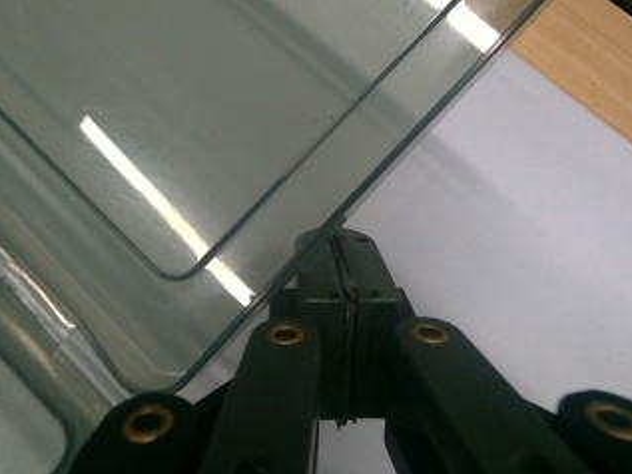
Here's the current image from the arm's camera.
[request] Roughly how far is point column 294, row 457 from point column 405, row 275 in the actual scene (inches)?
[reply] 3.0 inches
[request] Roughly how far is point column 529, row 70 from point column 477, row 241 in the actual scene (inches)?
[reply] 2.9 inches
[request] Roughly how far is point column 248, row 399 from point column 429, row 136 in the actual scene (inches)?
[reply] 4.0 inches
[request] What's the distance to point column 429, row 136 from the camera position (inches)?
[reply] 5.2 inches
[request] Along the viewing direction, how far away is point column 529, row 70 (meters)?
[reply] 0.158 meters
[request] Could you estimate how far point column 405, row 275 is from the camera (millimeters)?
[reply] 119 millimeters
